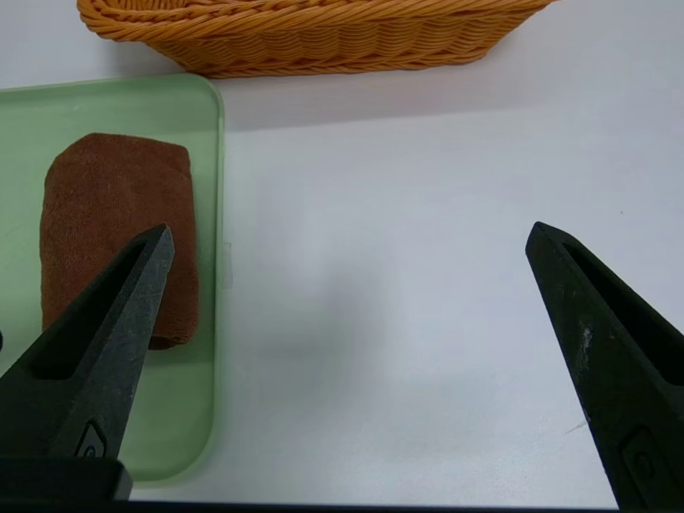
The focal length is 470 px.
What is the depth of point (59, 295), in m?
0.228
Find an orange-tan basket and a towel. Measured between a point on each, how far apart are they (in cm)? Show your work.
Orange-tan basket: at (233, 37), depth ≈ 26.3 cm
Towel: at (118, 185), depth ≈ 25.4 cm
Offset across the image ≈ 10.5 cm
Depth offset = 26.3 − 25.4 = 0.9 cm
Total distance = √(offset across the image² + depth offset²) = √(10.5² + 0.9²) = 10.5 cm
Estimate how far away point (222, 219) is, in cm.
30.5
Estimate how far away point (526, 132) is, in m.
0.313
